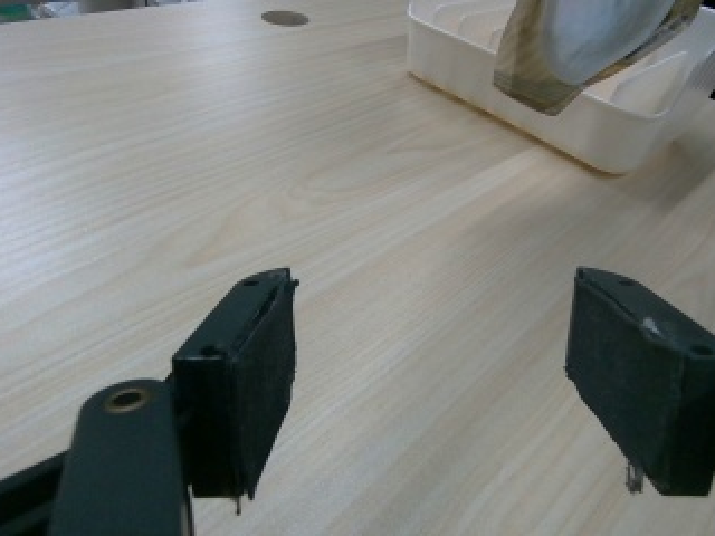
Q1. How much distance lies between the spot at pixel x=622, y=117 and the spot at pixel x=479, y=123, point to point in inches?
A1. ~4.2 in

Q2. From the camera, how far is the spot at pixel x=671, y=206 in inches?
A2. ~12.2 in

Q3. The spot at pixel x=479, y=123 is how far from the camera in inches?
A3. ~14.6 in

Q4. How far does the spot at pixel x=135, y=164 lie from the point of view of this shot in inches?
A4. ~11.6 in

Q5. Depth estimate for the spot at pixel x=81, y=74, please. [inches]
A5. ~14.6 in

Q6. How far back from the lens is the spot at pixel x=501, y=213 in inches?
A6. ~11.4 in

Q7. how far apart the spot at pixel x=48, y=106 and the spot at pixel x=81, y=74
[inches]
A7. ~2.0 in

